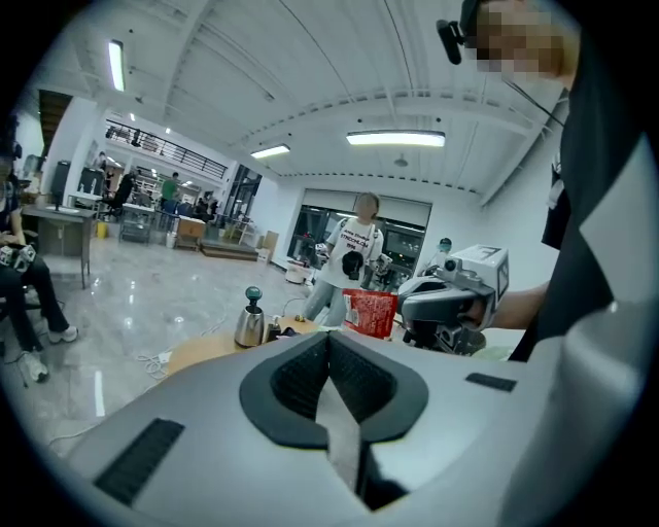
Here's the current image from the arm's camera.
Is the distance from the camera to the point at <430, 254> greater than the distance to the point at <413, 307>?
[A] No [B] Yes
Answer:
B
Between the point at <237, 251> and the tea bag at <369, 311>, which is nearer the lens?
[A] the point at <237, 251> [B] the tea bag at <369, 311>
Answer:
B
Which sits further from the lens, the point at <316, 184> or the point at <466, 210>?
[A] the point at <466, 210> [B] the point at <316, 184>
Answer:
B
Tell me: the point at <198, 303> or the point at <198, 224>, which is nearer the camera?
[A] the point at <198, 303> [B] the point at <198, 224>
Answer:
A
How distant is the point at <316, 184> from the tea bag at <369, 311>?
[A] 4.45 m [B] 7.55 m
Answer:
A
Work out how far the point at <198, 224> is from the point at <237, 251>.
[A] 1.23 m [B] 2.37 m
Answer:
A
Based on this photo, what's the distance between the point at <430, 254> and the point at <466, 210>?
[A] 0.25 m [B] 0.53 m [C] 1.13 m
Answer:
C
